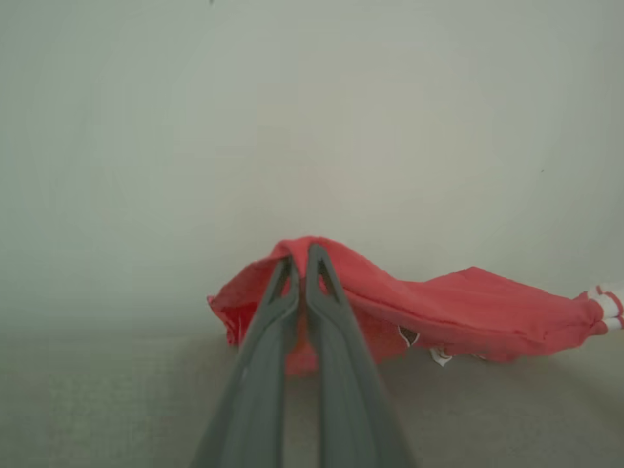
**Question:** depth from camera for the pale wall seen at 142,129
(Unit: cm) Digits only.
**Answer:** 27.0

**Question:** depth from camera for point 305,60
(Unit: cm) Digits only.
**Answer:** 30.6

**Question:** depth from camera for point 203,44
(Unit: cm) Digits only.
**Answer:** 26.6

**Question:** depth from camera for point 230,161
(Unit: cm) Digits only.
**Answer:** 31.3

**Question:** depth from camera for point 534,63
(Unit: cm) Digits only.
**Answer:** 42.5

**Question:** depth from camera for point 413,207
(Unit: cm) Digits only.
**Answer:** 45.2

